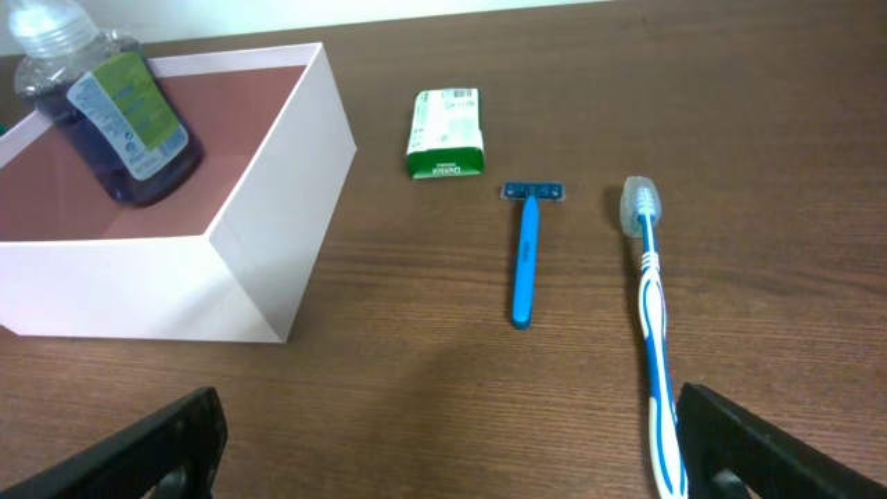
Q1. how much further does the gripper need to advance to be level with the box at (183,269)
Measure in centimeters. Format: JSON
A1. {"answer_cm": 11.6}

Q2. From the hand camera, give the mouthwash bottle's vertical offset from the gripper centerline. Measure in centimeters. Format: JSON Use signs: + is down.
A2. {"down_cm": -5.1}

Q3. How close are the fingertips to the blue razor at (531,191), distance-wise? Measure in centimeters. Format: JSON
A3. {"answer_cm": 23.7}

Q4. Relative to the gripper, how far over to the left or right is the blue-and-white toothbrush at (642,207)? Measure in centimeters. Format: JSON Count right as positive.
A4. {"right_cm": 12.0}

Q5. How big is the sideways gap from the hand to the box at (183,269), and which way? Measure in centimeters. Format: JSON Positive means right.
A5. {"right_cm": -12.2}

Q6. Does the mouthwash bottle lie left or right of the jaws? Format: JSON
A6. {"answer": "left"}

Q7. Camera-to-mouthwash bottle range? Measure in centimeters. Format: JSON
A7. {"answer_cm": 28.9}

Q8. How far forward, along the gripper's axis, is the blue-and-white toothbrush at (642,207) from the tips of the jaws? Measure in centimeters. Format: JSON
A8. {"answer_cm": 18.4}

